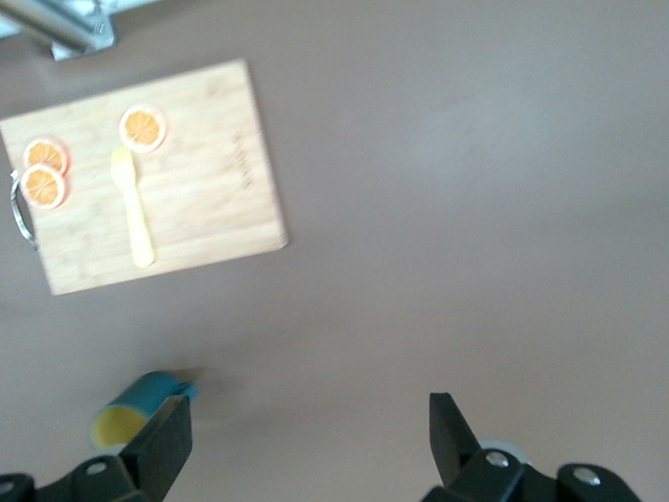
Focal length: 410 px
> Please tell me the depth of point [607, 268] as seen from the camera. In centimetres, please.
Looks like 52.7 cm.
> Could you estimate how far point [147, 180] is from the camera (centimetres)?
52.1 cm from the camera.
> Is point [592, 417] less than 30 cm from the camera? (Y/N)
N.
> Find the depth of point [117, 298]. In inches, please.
Looks like 22.2 in.
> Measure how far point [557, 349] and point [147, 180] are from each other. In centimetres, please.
59.1 cm or so.
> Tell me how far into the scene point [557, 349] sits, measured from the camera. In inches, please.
About 21.5 in from the camera.
